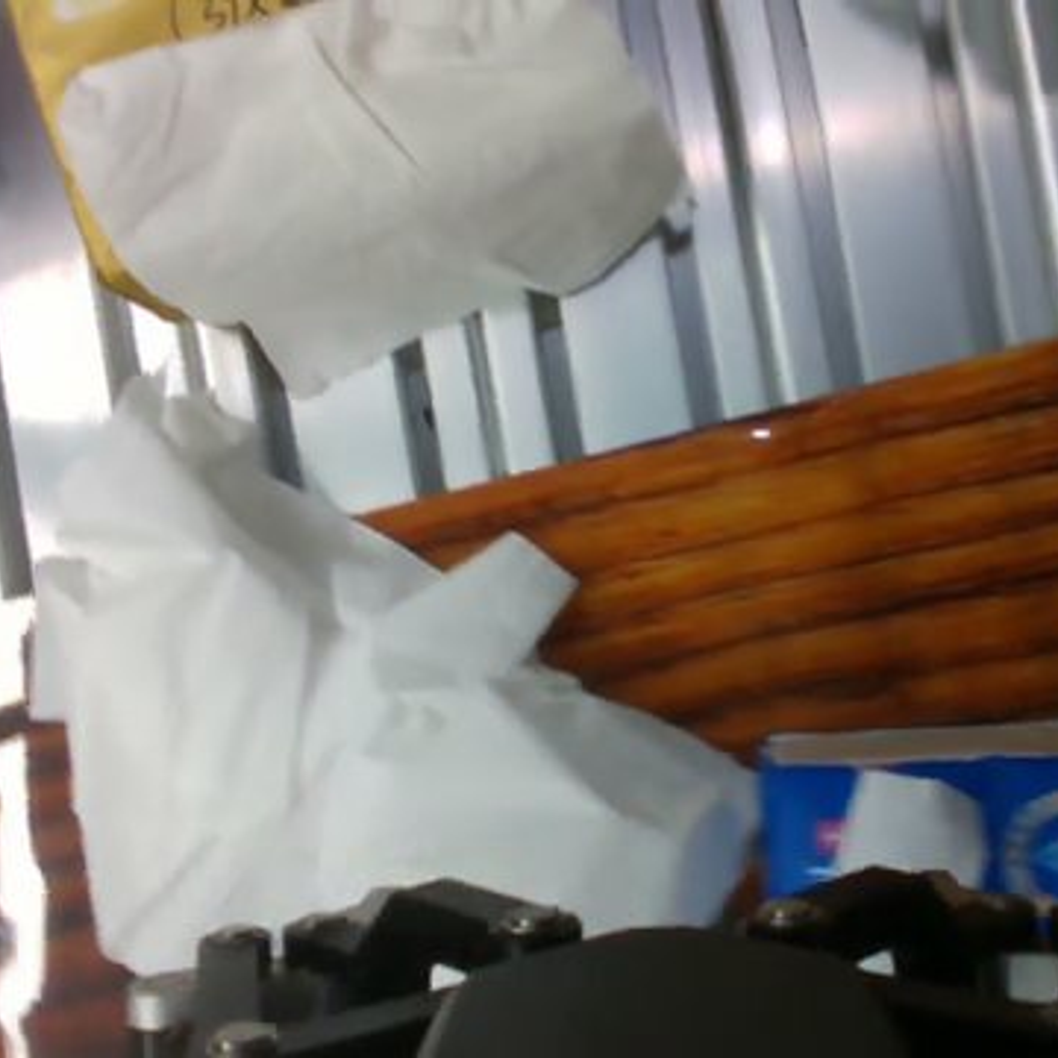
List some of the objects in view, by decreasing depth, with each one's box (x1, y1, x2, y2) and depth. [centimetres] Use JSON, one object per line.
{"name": "white crumpled tissue", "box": [32, 379, 758, 976], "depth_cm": 35.3}
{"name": "white crumpled tissue", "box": [56, 0, 685, 397], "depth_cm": 31.4}

